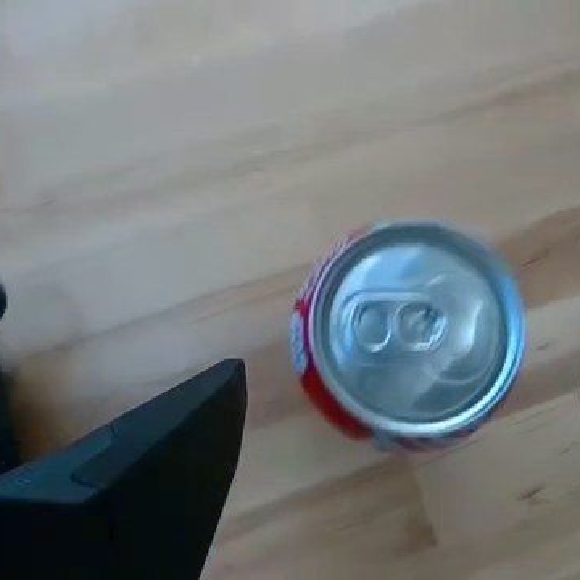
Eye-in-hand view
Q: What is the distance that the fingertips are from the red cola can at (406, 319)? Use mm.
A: 28 millimetres
